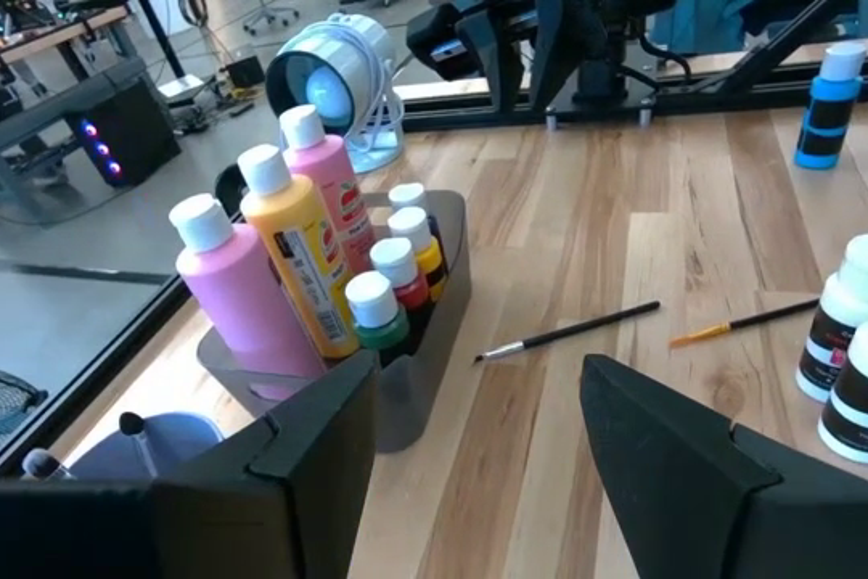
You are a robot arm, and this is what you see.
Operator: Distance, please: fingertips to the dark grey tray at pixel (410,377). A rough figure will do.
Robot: 20 cm
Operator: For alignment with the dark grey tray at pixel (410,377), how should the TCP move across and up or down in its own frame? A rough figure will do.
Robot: 2 cm to the left, 9 cm down
